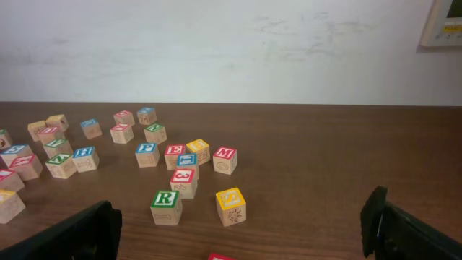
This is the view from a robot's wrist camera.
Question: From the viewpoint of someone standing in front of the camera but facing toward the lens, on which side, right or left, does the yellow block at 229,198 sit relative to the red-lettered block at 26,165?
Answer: left

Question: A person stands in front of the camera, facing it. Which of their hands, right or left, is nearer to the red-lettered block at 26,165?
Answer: right

